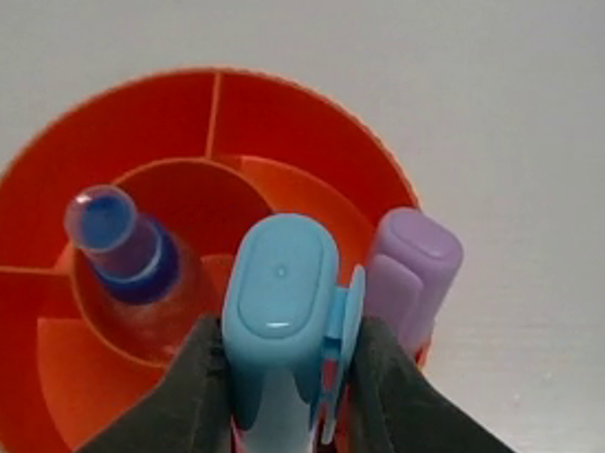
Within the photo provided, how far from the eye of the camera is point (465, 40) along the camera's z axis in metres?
0.393

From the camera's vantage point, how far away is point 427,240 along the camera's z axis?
0.712ft

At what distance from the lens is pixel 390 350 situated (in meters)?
0.125

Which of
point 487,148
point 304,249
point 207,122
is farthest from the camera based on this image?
point 487,148

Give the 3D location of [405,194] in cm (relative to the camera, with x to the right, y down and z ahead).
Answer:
(3.2, -1.0, 27.1)

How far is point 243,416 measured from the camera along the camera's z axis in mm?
99

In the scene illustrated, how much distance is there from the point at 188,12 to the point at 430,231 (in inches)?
8.92

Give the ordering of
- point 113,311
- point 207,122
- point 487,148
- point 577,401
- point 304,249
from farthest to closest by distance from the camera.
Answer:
point 487,148 → point 577,401 → point 207,122 → point 113,311 → point 304,249

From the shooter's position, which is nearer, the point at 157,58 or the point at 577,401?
the point at 577,401

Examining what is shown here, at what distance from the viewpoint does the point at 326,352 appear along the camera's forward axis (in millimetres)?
125

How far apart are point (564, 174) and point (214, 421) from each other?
302mm

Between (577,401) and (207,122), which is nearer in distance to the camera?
(207,122)

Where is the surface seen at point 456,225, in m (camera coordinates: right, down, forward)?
(0.065, -0.001, 0.365)

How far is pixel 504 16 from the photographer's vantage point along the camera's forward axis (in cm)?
39.7

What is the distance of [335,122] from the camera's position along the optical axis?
0.285m

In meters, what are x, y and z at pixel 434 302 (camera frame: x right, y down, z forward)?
(0.035, 0.020, 0.230)

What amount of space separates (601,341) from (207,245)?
0.556 ft

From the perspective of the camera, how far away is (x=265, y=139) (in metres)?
0.309

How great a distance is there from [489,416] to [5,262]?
19.0 cm

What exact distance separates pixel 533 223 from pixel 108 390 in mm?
185

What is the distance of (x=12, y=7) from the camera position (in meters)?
0.406

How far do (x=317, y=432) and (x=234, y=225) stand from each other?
0.430ft

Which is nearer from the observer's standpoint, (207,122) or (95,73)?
(207,122)
